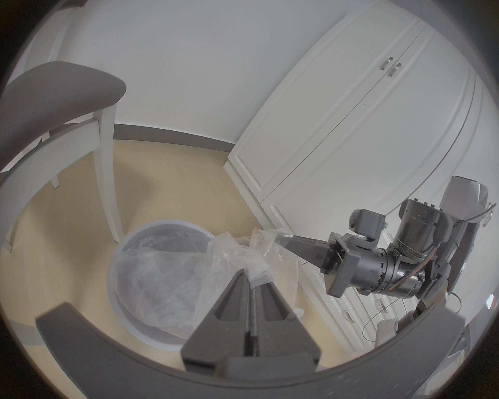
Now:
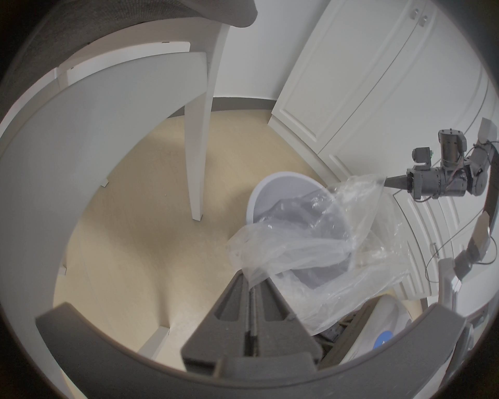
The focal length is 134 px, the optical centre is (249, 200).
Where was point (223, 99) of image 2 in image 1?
[186, 135]
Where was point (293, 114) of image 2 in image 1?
[244, 161]
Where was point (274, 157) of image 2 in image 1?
[215, 199]
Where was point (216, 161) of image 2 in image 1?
[153, 193]
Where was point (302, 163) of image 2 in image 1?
[245, 209]
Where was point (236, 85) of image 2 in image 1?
[200, 125]
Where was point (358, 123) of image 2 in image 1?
[299, 178]
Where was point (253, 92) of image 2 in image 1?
[216, 134]
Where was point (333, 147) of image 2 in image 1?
[273, 198]
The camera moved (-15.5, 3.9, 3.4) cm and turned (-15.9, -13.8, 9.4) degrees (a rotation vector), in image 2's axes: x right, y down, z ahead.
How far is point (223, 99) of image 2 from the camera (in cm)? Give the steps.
Same point in image 1: (186, 135)
Lens distortion: too large to triangulate
Depth by eye ≈ 69.1 cm
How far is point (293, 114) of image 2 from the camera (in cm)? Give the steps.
Same point in image 1: (244, 161)
Lens distortion: too large to triangulate
Depth by eye ≈ 66.5 cm
